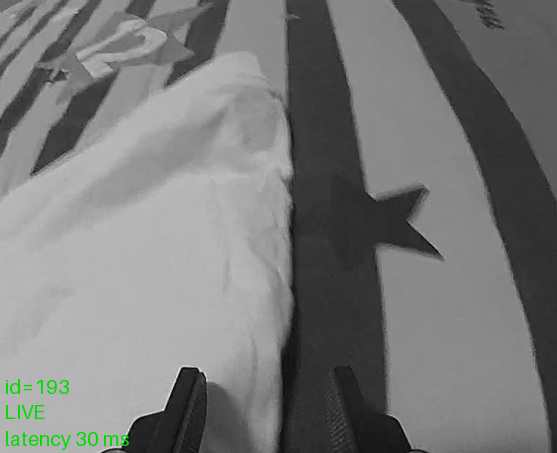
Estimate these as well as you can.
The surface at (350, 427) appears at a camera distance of 9.0 centimetres.
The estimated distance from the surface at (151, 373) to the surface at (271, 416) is 5.1 centimetres.
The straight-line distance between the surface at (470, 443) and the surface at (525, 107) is 21.1 centimetres.
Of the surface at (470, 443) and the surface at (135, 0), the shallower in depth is the surface at (470, 443).
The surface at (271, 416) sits 14.7 centimetres from the camera.
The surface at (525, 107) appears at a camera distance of 24.0 centimetres.
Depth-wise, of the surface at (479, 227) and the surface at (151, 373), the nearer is the surface at (151, 373).
